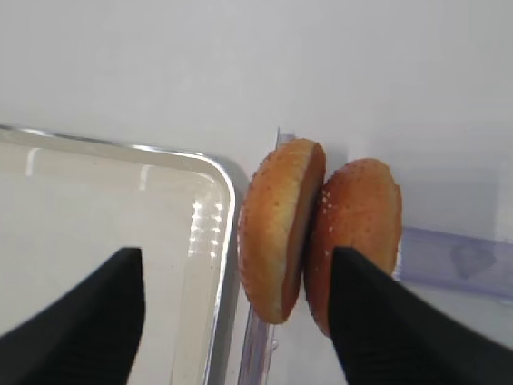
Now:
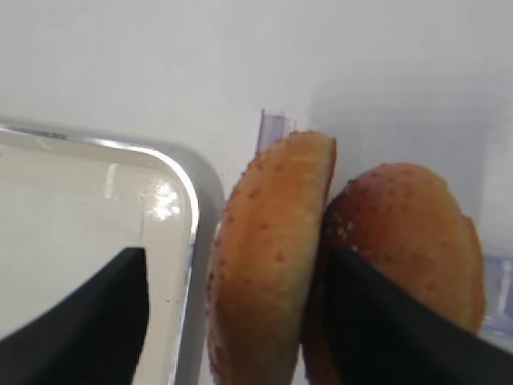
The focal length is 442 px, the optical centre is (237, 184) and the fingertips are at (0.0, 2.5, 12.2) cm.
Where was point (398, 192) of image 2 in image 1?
[356, 171]
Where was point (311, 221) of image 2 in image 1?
[295, 184]
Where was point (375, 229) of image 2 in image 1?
[341, 193]
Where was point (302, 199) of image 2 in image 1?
[291, 173]
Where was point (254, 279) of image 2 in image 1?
[262, 216]
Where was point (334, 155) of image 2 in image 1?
[320, 154]
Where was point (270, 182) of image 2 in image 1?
[274, 165]
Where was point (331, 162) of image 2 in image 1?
[315, 157]
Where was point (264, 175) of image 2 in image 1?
[271, 162]
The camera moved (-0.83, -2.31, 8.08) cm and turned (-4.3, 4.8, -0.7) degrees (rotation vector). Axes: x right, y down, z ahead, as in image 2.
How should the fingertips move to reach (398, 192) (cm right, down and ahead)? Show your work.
Same point in image 1: (356, 171)
Lens distortion: small
With the camera's turn undone = (356, 171) rotated by (4.3, -4.8, 0.7) degrees = (318, 139)
Shift in x = 318 - 398 = -80 px
Pixels from centre = 318 - 237 = 81 px
Depth = (focal length · move right - pixels from centre · move ahead) / shift = (442 · (-0.83) - 81 · 8.08) / (-80) = (-366.86 - 654.48) / (-80) = -1021.34 / (-80) = 12.8 cm
Right of the camera = (x - centre x) · depth / focal length = (398 - 237) · 12.8 / 442 = 4.7 cm
Down from the camera = (y - centre y) · depth / focal length = (192 - 184) · 12.8 / 442 = 0.2 cm
From the fingertips = (right, down, depth) - fingertips = (4.7, 0.2, 12.8) - (0.0, 2.5, 12.2) = (4.7, -2.3, 0.6) cm
Would the fingertips close on that exact spot? no
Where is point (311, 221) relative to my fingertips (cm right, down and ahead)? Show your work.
Same point in image 1: (295, 184)
Lens distortion: small
With the camera's turn undone = (295, 184) rotated by (4.3, -4.8, 0.7) degrees = (258, 151)
Shift in y = 151 - 221 = -70 px
Pixels from centre = 151 - 184 = -33 px
Depth = (focal length · move down - pixels from centre · move ahead) / shift = (442 · (-2.31) - (-33) · 8.08) / (-70) = (-1021.02 - (-266.64)) / (-70) = -754.38 / (-70) = 10.8 cm
Right of the camera = (x - centre x) · depth / focal length = (311 - 237) · 10.8 / 442 = 1.8 cm
Down from the camera = (y - centre y) · depth / focal length = (221 - 184) · 10.8 / 442 = 0.9 cm
From the fingertips = (right, down, depth) - fingertips = (1.8, 0.9, 10.8) - (0.0, 2.5, 12.2) = (1.8, -1.6, -1.4) cm
Would the fingertips close on that exact spot? no
